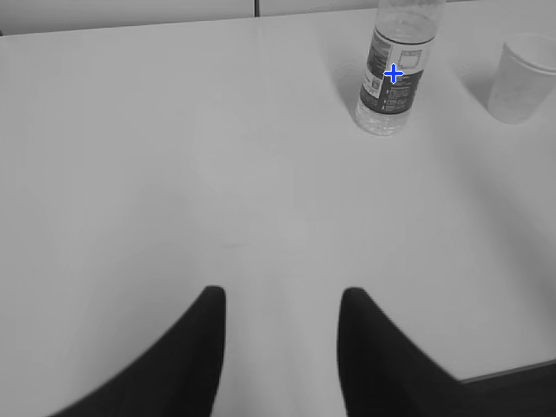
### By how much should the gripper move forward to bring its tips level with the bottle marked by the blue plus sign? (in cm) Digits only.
34.3

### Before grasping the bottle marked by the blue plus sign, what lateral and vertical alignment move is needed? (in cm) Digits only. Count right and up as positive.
(+11.0, +3.1)

